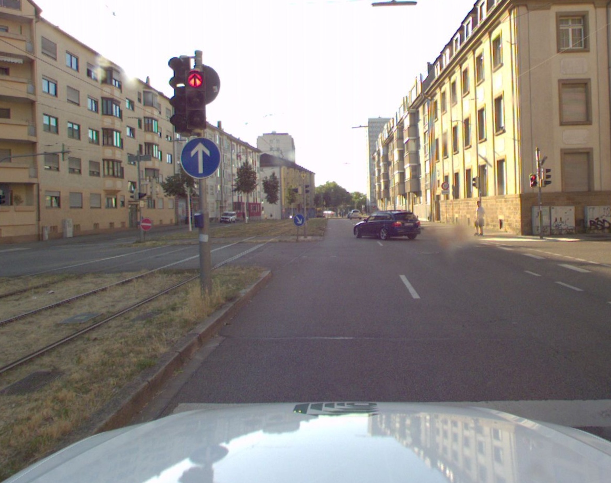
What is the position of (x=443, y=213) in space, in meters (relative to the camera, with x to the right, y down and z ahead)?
(11.46, -2.31, 41.24)

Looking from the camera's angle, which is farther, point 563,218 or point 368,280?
point 563,218

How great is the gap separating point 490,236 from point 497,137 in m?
6.33

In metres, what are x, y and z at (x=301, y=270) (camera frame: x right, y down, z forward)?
(-0.06, 0.69, 12.66)

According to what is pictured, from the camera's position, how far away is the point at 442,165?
41.0 m

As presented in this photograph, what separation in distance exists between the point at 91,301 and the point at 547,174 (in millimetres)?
22030

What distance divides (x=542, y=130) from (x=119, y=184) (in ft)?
122

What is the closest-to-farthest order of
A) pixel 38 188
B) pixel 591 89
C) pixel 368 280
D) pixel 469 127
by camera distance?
pixel 368 280 < pixel 591 89 < pixel 469 127 < pixel 38 188

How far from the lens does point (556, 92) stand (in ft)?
78.5

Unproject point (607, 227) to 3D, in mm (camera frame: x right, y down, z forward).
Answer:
(14515, -665, 23750)

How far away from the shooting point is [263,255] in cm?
1693

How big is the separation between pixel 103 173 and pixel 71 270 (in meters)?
34.8

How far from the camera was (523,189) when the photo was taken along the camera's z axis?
80.2 ft

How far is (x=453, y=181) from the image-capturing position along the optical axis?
1491 inches

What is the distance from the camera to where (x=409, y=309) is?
25.2ft

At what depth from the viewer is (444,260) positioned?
14198 millimetres

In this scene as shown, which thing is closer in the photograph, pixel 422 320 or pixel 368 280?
pixel 422 320

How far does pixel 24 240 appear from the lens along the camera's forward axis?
35213 mm

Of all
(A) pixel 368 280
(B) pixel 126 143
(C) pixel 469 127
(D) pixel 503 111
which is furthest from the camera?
(B) pixel 126 143

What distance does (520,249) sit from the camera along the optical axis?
669 inches

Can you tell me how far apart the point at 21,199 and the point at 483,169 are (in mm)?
30879

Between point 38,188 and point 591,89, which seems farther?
point 38,188

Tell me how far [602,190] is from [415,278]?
17894 mm
